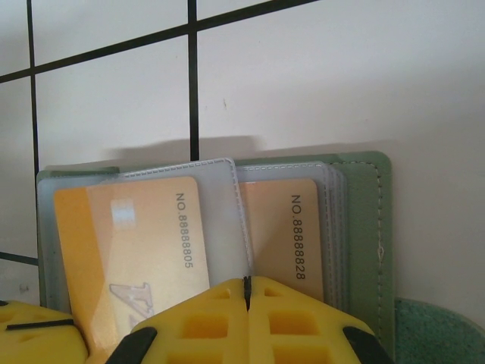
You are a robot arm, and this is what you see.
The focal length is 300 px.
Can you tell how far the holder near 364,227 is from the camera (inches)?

Roughly 3.3 in.

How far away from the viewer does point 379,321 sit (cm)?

Roughly 8.2 cm.

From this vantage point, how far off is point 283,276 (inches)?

Roughly 3.5 in.

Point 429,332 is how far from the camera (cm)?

Roughly 7.9 cm.

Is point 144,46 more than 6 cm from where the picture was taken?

Yes.

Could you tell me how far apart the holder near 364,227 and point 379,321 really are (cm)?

Roughly 2.7 cm.

